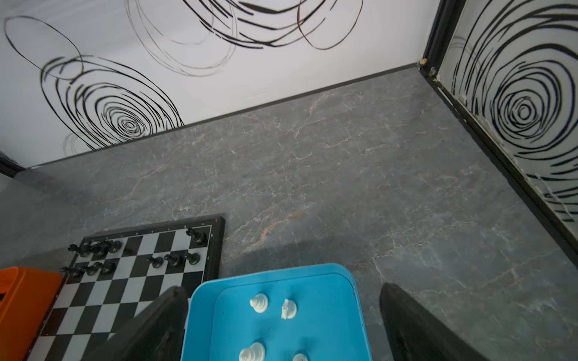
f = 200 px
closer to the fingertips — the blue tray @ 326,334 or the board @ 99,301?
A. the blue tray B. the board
A
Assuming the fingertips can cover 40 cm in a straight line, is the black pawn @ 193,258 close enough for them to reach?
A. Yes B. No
A
